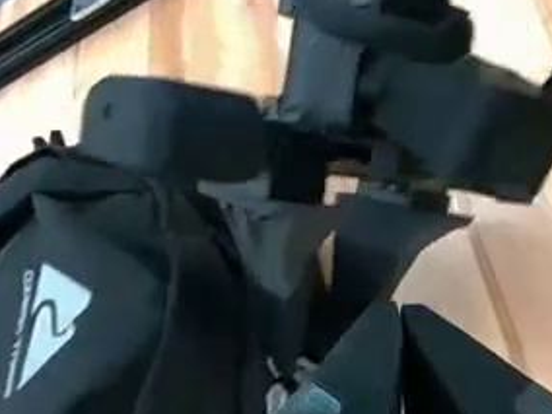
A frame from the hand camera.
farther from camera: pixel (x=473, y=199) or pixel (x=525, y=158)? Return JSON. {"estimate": "pixel (x=473, y=199)"}
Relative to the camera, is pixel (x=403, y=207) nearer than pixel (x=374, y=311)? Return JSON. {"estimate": false}
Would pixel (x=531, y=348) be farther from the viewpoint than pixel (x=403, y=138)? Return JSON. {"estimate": true}
